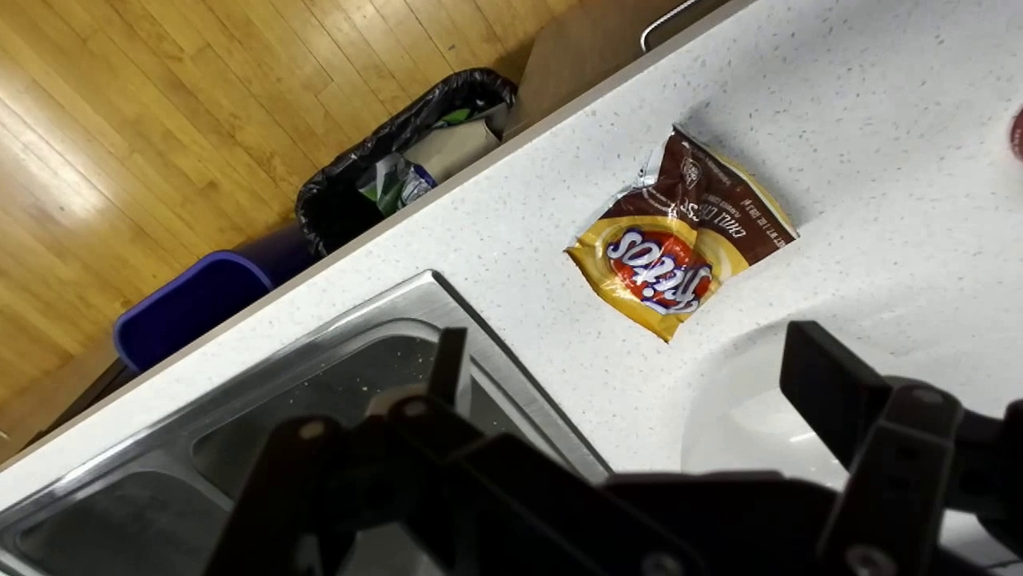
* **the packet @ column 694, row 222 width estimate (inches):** 4.9
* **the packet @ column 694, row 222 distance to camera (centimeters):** 38.5
